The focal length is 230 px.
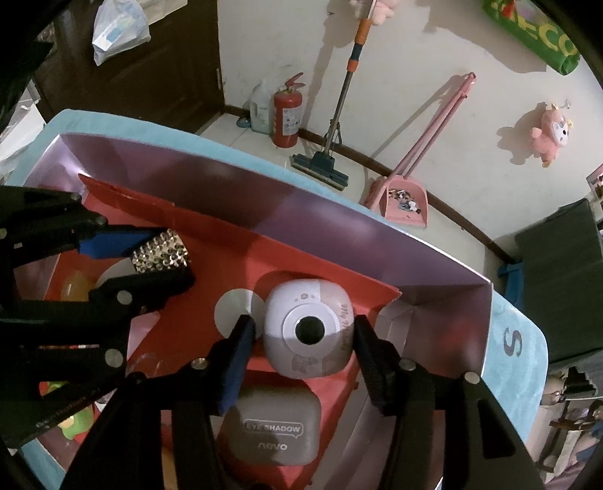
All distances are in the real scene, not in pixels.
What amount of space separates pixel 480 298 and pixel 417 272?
1.38 inches

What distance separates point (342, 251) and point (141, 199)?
124mm

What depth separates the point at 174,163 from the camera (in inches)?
3.54

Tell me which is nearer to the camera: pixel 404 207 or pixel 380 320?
pixel 380 320

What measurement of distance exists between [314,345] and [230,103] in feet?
4.64

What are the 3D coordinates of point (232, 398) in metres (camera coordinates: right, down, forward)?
(-0.025, 0.049, 0.070)

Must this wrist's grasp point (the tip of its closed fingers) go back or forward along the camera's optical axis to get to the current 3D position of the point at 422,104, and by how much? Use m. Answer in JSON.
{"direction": "forward", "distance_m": 0.525}

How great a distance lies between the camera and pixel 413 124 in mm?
757

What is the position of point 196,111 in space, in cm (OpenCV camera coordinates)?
(-55.0, -78.3, 93.1)

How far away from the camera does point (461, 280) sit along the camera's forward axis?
89 millimetres

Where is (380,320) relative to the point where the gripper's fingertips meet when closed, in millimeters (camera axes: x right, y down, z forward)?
(48, 1, 7)

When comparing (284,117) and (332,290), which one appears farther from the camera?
(284,117)

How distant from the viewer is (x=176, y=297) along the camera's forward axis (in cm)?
12.7

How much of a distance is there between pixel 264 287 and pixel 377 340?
7.0 centimetres

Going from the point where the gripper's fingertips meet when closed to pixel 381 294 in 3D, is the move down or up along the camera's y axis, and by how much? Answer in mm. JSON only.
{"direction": "up", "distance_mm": 19}

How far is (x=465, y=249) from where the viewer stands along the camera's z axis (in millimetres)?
1046

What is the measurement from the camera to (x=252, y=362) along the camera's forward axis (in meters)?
0.12

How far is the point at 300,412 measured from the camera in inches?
3.84

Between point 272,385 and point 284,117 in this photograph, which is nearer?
point 272,385

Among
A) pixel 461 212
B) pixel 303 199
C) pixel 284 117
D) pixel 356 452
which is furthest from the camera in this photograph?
pixel 461 212

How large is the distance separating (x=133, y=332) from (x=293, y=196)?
12.0 centimetres

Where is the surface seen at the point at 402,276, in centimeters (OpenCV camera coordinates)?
(5.1, 0.8, 10.9)

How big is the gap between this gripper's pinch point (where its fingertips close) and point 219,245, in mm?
68

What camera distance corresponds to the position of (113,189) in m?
0.12

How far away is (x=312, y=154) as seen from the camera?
1080mm

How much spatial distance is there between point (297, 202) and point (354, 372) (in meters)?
0.10

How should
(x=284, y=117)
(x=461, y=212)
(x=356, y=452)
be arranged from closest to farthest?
(x=356, y=452), (x=284, y=117), (x=461, y=212)
